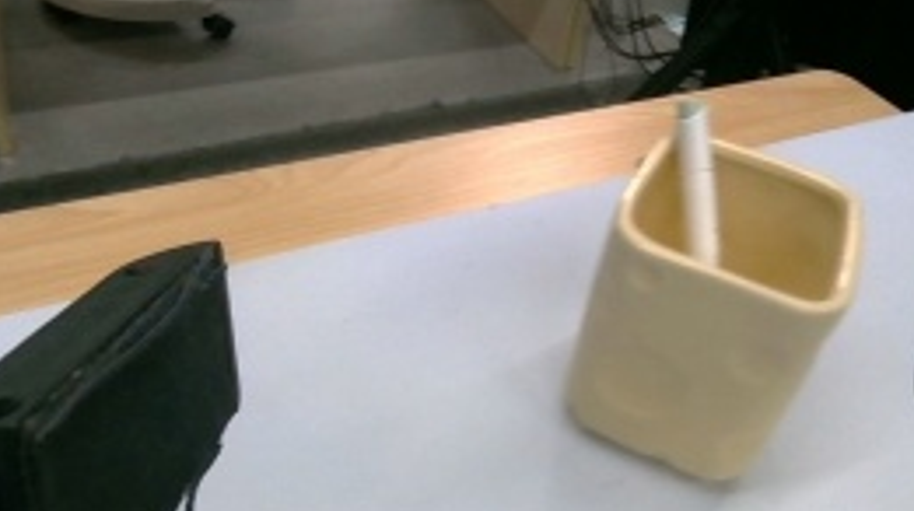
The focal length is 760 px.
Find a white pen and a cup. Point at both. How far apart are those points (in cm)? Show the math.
White pen: at (695, 141), depth ≈ 29.3 cm
Cup: at (702, 334), depth ≈ 26.0 cm
Offset across the image ≈ 7.0 cm
Depth offset = 29.3 - 26.0 = 3.3 cm
Distance = √(offset across the image² + depth offset²) = √(7.0² + 3.3²) = 7.7 cm
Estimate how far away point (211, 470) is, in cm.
29.1
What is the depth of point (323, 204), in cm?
44.3
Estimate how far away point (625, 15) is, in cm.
192.6
